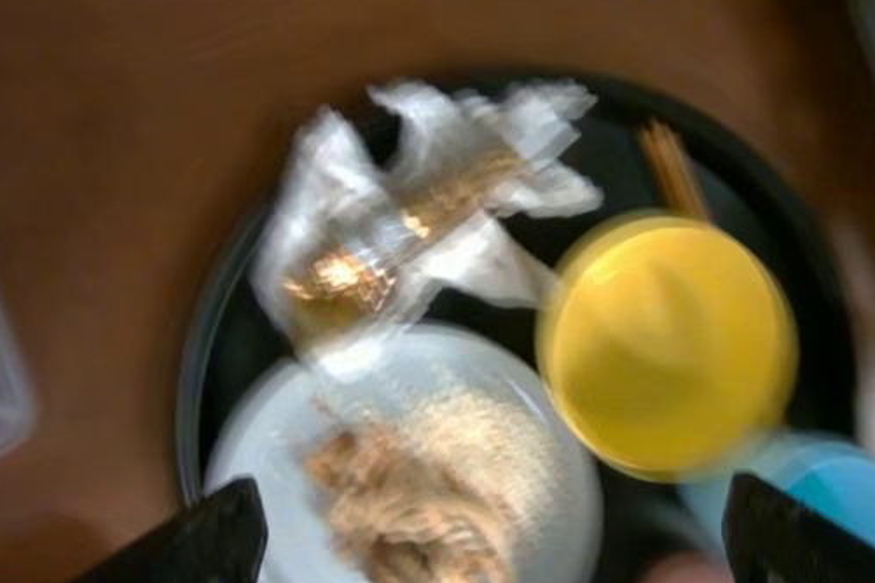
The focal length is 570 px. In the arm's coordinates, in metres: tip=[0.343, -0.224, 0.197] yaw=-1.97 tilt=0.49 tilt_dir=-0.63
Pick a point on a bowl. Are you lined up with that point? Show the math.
Bowl: at (664, 341)
Going straight down, the gripper lands at: (450, 380)
Error right in the image ≈ 0.118 m
Error up in the image ≈ 0.021 m
Image right, in the arm's axes = (cos(yaw), sin(yaw)) = (cos(-1.97), sin(-1.97)) = (-0.389, -0.921)
Image up, in the arm's axes = (-sin(yaw), cos(yaw)) = (0.921, -0.389)
Move = error right · image right + error up · image up = 0.118 · (-0.389, -0.921) + 0.021 · (0.921, -0.389) = (-0.027, -0.117) m
Target = tip + move = (0.343, -0.224) + (-0.027, -0.117) = (0.316, -0.341) m
Distance to move = √((-0.027)² + (-0.117)²) = 0.120 m
Lined up (within 0.02 m)? 0.120 ≥ 0.02, so no
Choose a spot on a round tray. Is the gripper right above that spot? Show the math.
Round tray: at (198, 369)
Going straight down, the gripper lands at: (450, 380)
Error right in the image ≈ -0.120 m
Error up in the image ≈ 0.007 m
Image right, in the arm's axes = (cos(yaw), sin(yaw)) = (cos(-1.97), sin(-1.97)) = (-0.389, -0.921)
Image up, in the arm's axes = (-sin(yaw), cos(yaw)) = (0.921, -0.389)
Move = error right · image right + error up · image up = -0.120 · (-0.389, -0.921) + 0.007 · (0.921, -0.389) = (0.053, 0.108) m
Target = tip + move = (0.343, -0.224) + (0.053, 0.108) = (0.396, -0.116) m
Distance to move = √(0.053² + 0.108²) = 0.120 m
Lined up (within 0.02 m)? 0.120 ≥ 0.02, so no
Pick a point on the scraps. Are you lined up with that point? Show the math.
Scraps: at (404, 514)
Going straight down, the gripper lands at: (450, 380)
Error right in the image ≈ -0.023 m
Error up in the image ≈ -0.064 m
Image right, in the arm's axes = (cos(yaw), sin(yaw)) = (cos(-1.97), sin(-1.97)) = (-0.389, -0.921)
Image up, in the arm's axes = (-sin(yaw), cos(yaw)) = (0.921, -0.389)
Move = error right · image right + error up · image up = -0.023 · (-0.389, -0.921) + (-0.064) · (0.921, -0.389) = (-0.050, 0.046) m
Target = tip + move = (0.343, -0.224) + (-0.050, 0.046) = (0.293, -0.178) m
Distance to move = √((-0.050)² + 0.046²) = 0.068 m
Lined up (within 0.02 m)? 0.068 ≥ 0.02, so no
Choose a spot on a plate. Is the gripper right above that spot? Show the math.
Plate: at (282, 472)
Going straight down, the gripper lands at: (450, 380)
Error right in the image ≈ -0.083 m
Error up in the image ≈ -0.044 m
Image right, in the arm's axes = (cos(yaw), sin(yaw)) = (cos(-1.97), sin(-1.97)) = (-0.389, -0.921)
Image up, in the arm's axes = (-sin(yaw), cos(yaw)) = (0.921, -0.389)
Move = error right · image right + error up · image up = -0.083 · (-0.389, -0.921) + (-0.044) · (0.921, -0.389) = (-0.008, 0.094) m
Target = tip + move = (0.343, -0.224) + (-0.008, 0.094) = (0.335, -0.130) m
Distance to move = √((-0.008)² + 0.094²) = 0.094 m
Lined up (within 0.02 m)? 0.094 ≥ 0.02, so no
